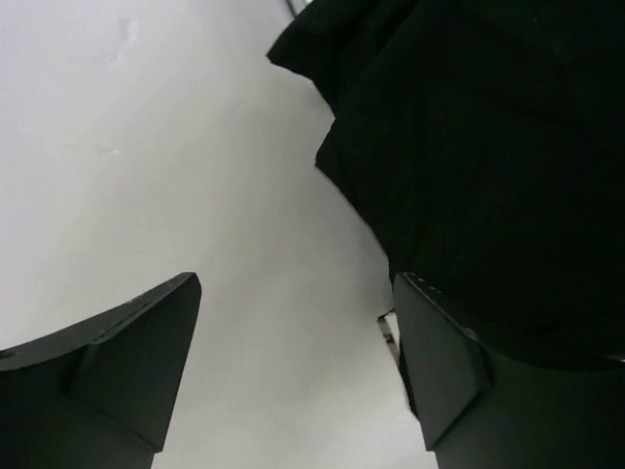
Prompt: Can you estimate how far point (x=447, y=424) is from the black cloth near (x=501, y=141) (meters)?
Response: roughly 0.165 meters

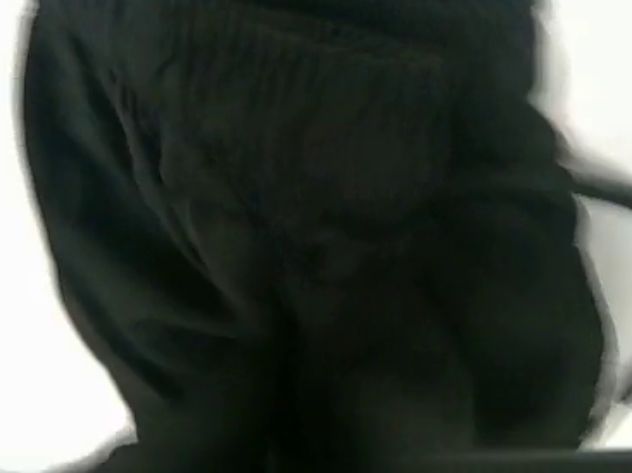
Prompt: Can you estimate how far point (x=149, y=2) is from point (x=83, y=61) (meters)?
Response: roughly 0.028 meters

